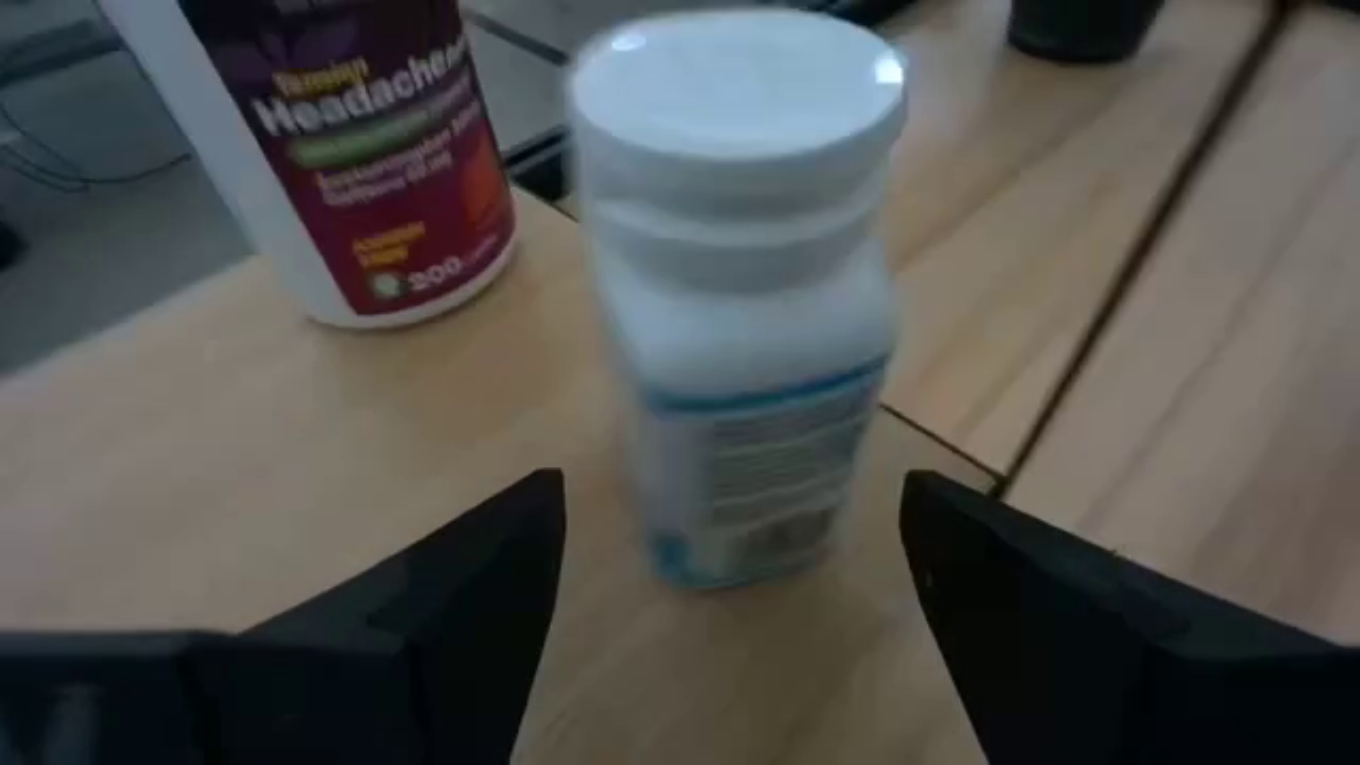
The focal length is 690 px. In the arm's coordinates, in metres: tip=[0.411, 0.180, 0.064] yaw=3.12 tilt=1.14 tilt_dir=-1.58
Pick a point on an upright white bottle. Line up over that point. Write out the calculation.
Upright white bottle: pixel (740, 298)
Going straight down, the gripper lands at: (747, 509)
Offset right in the picture ≈ -0.002 m
Offset up in the picture ≈ 0.000 m
Picture right, in the arm's axes = (cos(yaw), sin(yaw)) = (cos(3.12), sin(3.12)) = (-1.000, 0.022)
Picture up, in the arm's axes = (-sin(yaw), cos(yaw)) = (-0.022, -1.000)
Move = offset right × picture right + offset up × picture up = -0.002 × (-1.000, 0.022) + 0.000 × (-0.022, -1.000) = (0.002, 0.000) m
Target = tip + move = (0.411, 0.180) + (0.002, 0.000) = (0.413, 0.180) m
Length of the move = √(0.002² + 0.000²) = 0.002 m
Lined up before moving (within 0.02 m)? 0.002 < 0.02, so yes
